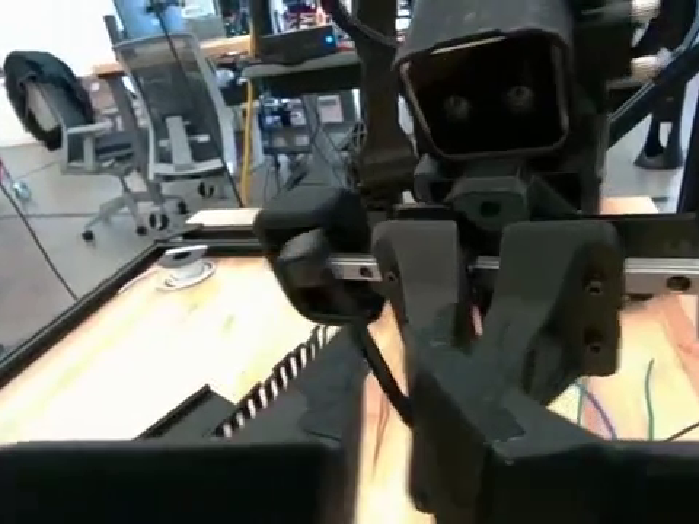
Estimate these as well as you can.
Distance of the spot at (x=47, y=435) from the lens?
A: 72.9 centimetres B: 43.8 centimetres C: 26.4 centimetres
B
Tell me if the spot at (x=270, y=233) is farther away than the spot at (x=181, y=360).
A: Yes B: No
B
How far is the spot at (x=181, y=360) located from the spot at (x=206, y=425)?
A: 7.4 centimetres B: 11.4 centimetres
B
